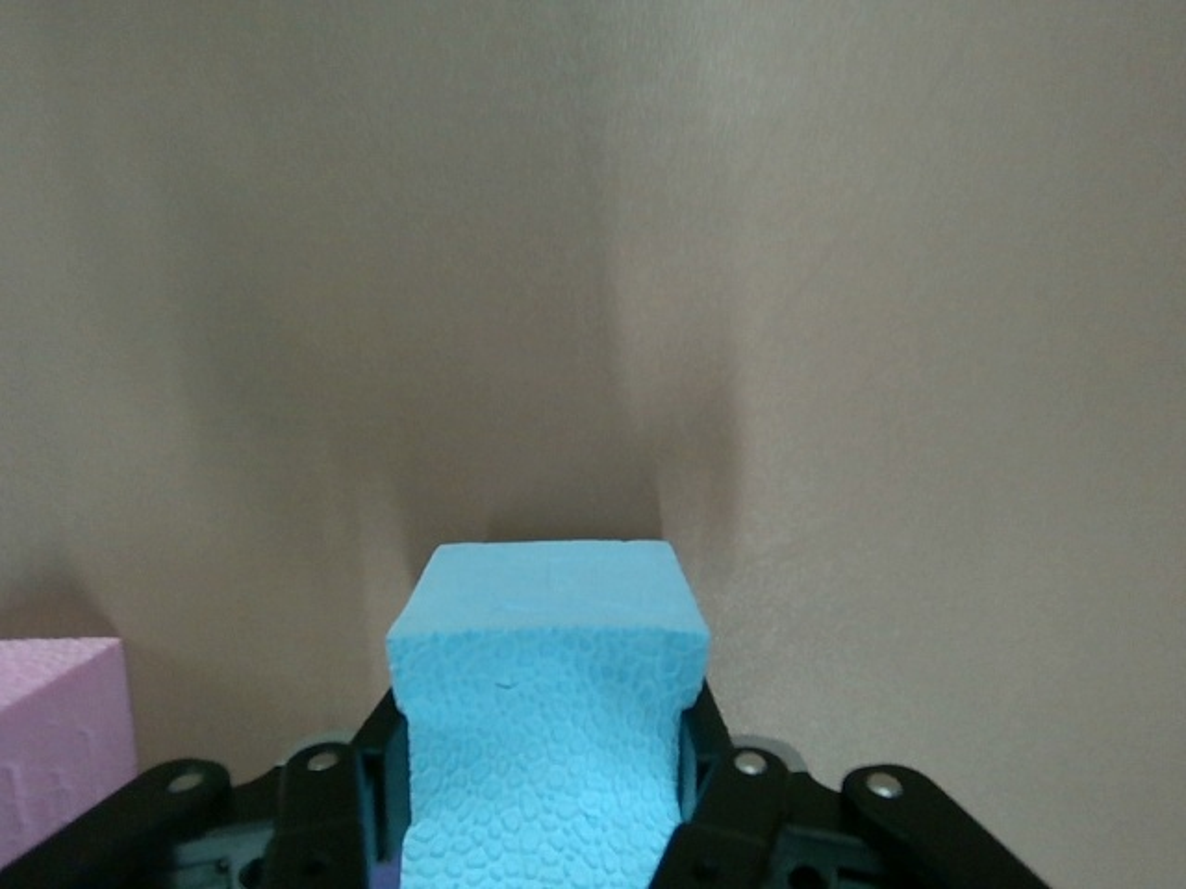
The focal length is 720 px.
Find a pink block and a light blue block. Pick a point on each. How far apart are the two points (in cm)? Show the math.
Pink block: pixel (67, 741), depth ~ 18.2 cm
Light blue block: pixel (549, 662), depth ~ 12.9 cm
Offset across the image ~ 13.2 cm
Depth offset = 18.2 - 12.9 = 5.3 cm
Straight-line distance = sqrt(offset across the image**2 + depth offset**2) = sqrt(13.2**2 + 5.3**2) = 14.2 cm
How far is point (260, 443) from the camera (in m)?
0.193
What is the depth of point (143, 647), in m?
0.202
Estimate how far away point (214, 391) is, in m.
0.191
